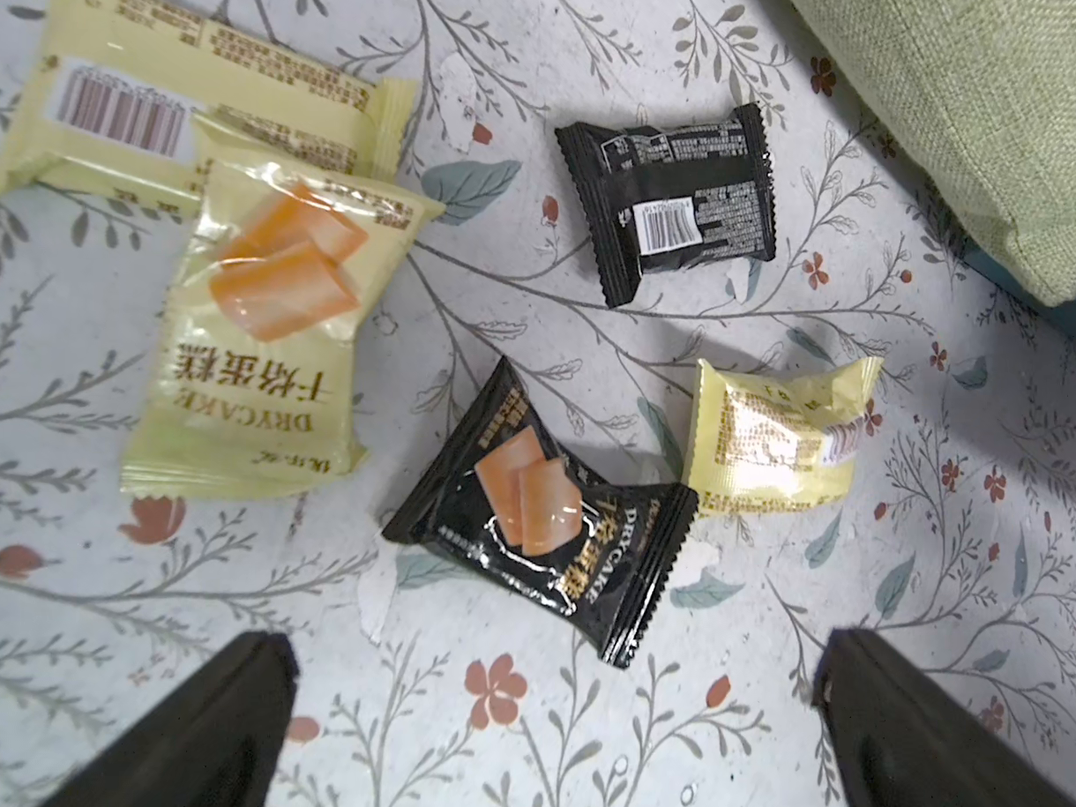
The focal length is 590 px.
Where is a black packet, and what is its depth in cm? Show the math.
Pixel: (598, 579)
Edge pixels: (444, 447), (659, 597)
Apparent size = sqrt((659 - 444)^2 + (597 - 447)^2) = 262 px
Actual size: about 7.6 cm
Depth = focal length * actual size / apparent size = 590 * 7.6 / 262 = 17.1 cm
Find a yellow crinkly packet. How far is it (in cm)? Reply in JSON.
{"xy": [774, 432], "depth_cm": 18.4}
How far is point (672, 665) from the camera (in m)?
0.192
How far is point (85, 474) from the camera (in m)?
0.129
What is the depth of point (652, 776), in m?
0.185
